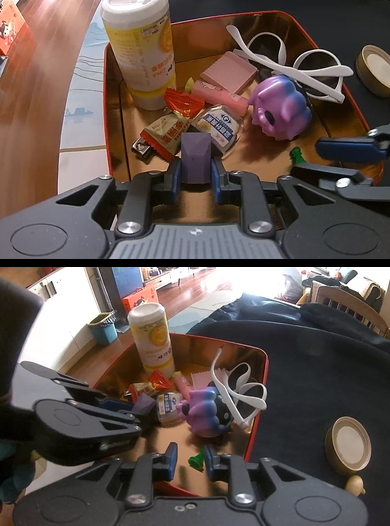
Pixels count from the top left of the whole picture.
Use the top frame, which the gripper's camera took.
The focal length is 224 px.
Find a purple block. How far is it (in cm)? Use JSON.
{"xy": [196, 159], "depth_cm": 15.0}
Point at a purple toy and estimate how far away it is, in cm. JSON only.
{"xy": [280, 108], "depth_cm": 15.4}
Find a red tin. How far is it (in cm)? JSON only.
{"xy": [277, 23], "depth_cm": 21.1}
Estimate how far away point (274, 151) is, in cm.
18.9
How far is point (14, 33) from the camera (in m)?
1.48
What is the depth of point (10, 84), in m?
1.23
